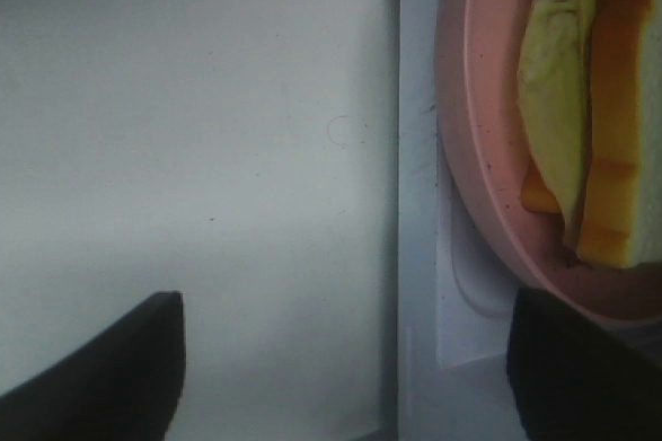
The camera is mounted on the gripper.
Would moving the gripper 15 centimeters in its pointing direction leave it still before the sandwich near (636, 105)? no
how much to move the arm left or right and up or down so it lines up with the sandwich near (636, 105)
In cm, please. right 11.2 centimeters, then up 2.3 centimeters
